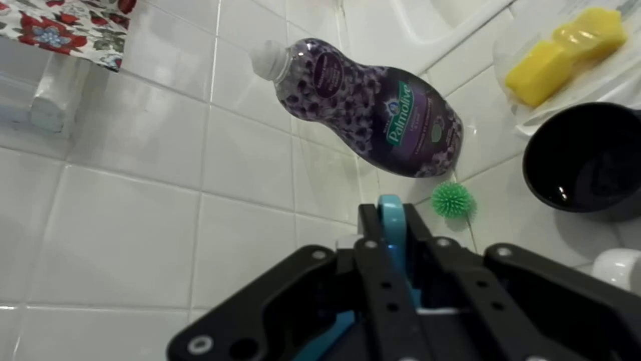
Q1. quick q: the purple plastic bottle at <381, 108> or the green spiky ball at <452, 201>, which is smaller in real life?
A1. green spiky ball

Q2. relative to the purple plastic bottle at <381, 108>, is the green spiky ball at <452, 201> down or up in the photo
A2. down

Q3. Does the green spiky ball at <452, 201> have to shift right or left so it's in the horizontal middle of the photo?
A3. left

